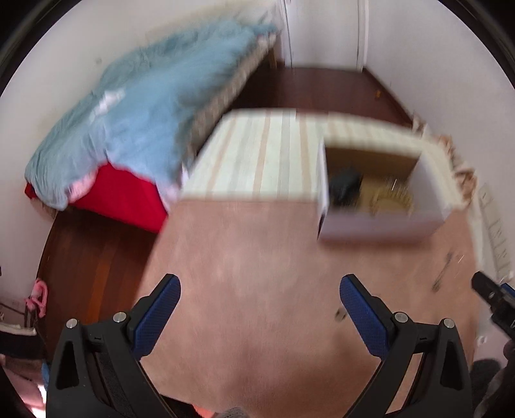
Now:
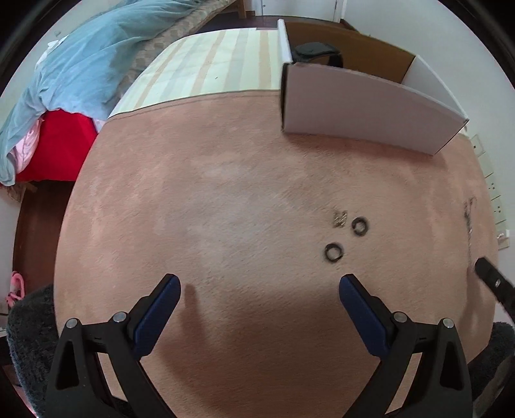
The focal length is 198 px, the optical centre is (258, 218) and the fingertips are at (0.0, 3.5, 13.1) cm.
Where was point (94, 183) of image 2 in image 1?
[179, 253]
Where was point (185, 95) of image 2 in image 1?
[248, 198]
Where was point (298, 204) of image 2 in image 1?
[323, 287]
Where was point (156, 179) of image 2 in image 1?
[234, 262]
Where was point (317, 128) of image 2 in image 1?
[339, 237]
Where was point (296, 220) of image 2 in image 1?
[322, 297]
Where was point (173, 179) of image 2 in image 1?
[247, 263]
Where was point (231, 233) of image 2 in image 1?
[284, 302]
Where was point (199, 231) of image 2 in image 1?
[265, 298]
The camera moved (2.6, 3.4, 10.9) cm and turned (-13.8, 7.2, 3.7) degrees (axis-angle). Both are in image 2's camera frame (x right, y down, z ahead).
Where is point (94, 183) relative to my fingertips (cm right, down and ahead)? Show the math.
Match in image 1: (179, 253)
Lens distortion: too large to triangulate
Depth ≈ 15.8 cm
Right of the camera ≈ -18.0 cm
Down from the camera ≈ -3.8 cm
Offset = (right, down, depth) − fingertips = (-18.0, -3.8, 15.8) − (0.0, 3.5, 13.1) = (-18.0, -7.3, 2.7) cm
Between the fingers? no
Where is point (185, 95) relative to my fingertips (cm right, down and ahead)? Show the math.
Match in image 1: (248, 198)
Lens distortion: too large to triangulate
Depth ≈ 18.6 cm
Right of the camera ≈ -8.6 cm
Down from the camera ≈ -14.2 cm
Offset = (right, down, depth) − fingertips = (-8.6, -14.2, 18.6) − (0.0, 3.5, 13.1) = (-8.6, -17.7, 5.5) cm
Between the fingers? no
